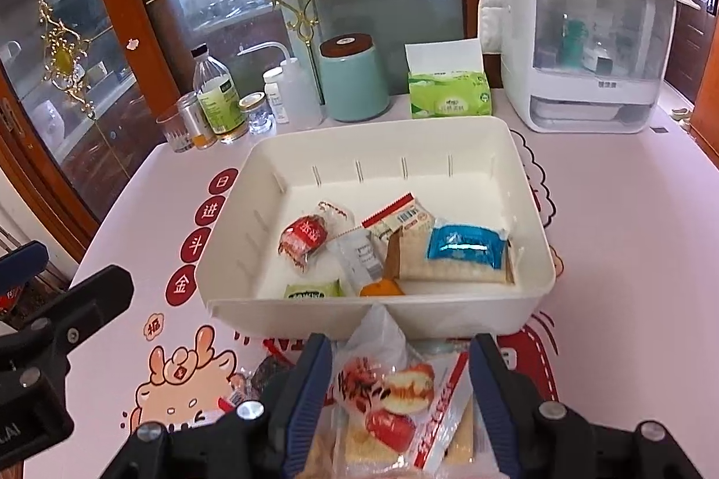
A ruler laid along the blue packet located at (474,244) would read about 3 inches.
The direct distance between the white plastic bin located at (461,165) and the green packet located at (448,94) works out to 6 inches.
